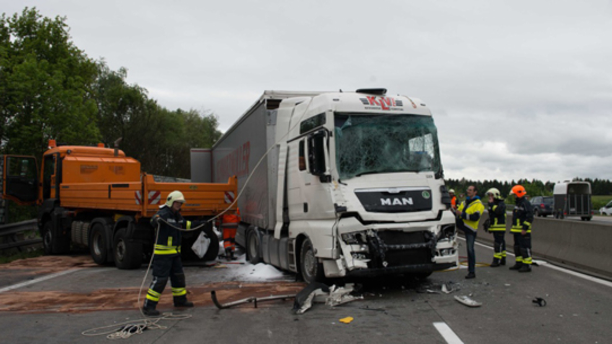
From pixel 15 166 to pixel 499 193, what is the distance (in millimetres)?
13312

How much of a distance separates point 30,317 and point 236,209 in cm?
544

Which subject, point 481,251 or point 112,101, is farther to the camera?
point 112,101

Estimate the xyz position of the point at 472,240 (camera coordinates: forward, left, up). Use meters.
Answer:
(9.95, -3.07, -1.26)

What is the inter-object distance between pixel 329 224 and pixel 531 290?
3.29 m

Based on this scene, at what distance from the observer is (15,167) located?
621 inches

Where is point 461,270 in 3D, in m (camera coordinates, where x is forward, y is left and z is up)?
(10.65, -3.07, -1.95)

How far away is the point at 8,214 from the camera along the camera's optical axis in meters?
17.9

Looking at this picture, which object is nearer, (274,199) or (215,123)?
(274,199)

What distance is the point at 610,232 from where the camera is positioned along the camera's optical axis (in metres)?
9.86

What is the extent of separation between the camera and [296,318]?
6.78 meters

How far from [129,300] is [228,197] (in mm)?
3973

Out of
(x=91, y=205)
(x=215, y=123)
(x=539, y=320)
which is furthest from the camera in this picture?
(x=215, y=123)

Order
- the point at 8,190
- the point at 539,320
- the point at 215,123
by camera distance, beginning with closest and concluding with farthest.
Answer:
the point at 539,320 < the point at 8,190 < the point at 215,123

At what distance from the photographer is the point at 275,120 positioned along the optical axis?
10227 millimetres

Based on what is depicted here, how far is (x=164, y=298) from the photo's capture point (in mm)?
8344

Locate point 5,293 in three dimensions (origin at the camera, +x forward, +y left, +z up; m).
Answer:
(8.97, 5.00, -2.03)

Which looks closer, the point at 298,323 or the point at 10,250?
the point at 298,323

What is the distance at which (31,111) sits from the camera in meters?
24.3

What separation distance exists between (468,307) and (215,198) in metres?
6.16

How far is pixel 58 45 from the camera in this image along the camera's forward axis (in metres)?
29.7

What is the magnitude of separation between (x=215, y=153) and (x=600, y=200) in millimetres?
61172

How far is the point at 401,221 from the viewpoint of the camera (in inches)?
314
